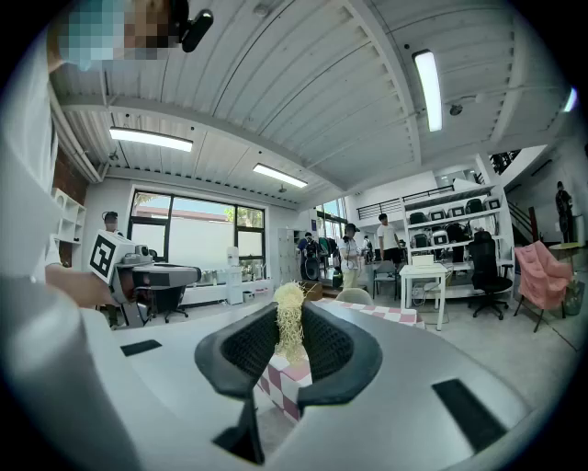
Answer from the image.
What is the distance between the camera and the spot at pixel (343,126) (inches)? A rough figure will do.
The spot at pixel (343,126) sits about 67 inches away.
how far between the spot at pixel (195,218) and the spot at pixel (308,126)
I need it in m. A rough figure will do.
It's about 3.25 meters.
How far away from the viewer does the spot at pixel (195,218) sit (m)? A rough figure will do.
The camera is 3.11 meters from the spot at pixel (195,218).
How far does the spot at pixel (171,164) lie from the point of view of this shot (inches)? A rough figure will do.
Estimated at 83 inches.
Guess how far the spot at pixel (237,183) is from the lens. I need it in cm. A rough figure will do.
329 centimeters.
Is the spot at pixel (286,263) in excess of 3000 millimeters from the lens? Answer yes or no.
Yes
